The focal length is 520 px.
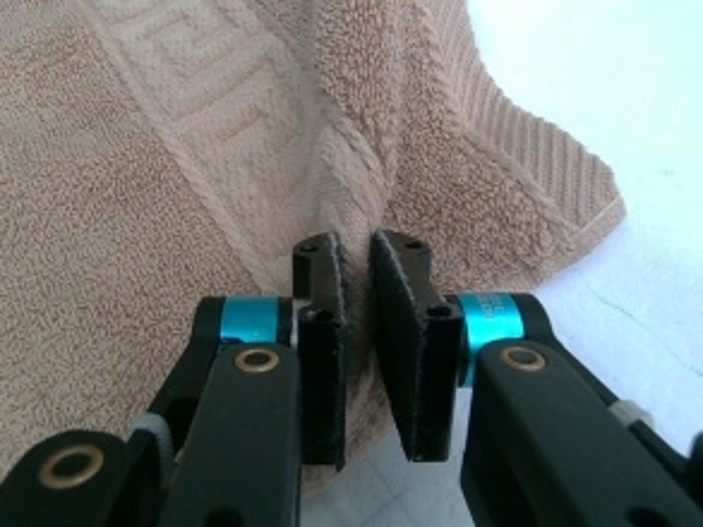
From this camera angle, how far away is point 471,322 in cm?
8.1

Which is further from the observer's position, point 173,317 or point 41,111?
point 41,111

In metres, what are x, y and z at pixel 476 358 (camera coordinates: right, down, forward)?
(0.017, 0.013, 0.074)

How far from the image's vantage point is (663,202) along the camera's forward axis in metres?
0.121

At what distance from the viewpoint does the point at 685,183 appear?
0.404ft

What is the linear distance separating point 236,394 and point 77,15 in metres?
0.149

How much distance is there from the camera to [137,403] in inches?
3.88

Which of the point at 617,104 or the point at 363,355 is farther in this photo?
the point at 617,104

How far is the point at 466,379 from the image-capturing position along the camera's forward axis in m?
0.080

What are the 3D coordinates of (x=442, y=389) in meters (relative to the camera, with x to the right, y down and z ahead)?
(0.013, 0.019, 0.079)

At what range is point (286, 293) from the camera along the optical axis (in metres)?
0.097

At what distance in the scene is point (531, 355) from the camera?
7.4 cm

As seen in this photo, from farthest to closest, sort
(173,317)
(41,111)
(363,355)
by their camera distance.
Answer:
(41,111) > (173,317) > (363,355)

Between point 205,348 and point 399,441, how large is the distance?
0.035m

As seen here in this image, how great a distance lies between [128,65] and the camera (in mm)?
144

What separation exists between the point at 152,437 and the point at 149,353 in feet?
0.174

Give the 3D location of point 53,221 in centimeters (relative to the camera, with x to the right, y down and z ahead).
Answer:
(-7.5, -1.1, 12.4)

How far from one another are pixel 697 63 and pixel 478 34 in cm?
5.3

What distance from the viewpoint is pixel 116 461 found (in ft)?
0.179

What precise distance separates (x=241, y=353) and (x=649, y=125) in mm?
113

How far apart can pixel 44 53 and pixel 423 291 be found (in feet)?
0.459

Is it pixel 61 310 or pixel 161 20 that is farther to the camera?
pixel 161 20

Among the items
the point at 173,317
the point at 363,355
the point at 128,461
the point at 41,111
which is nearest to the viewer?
the point at 128,461
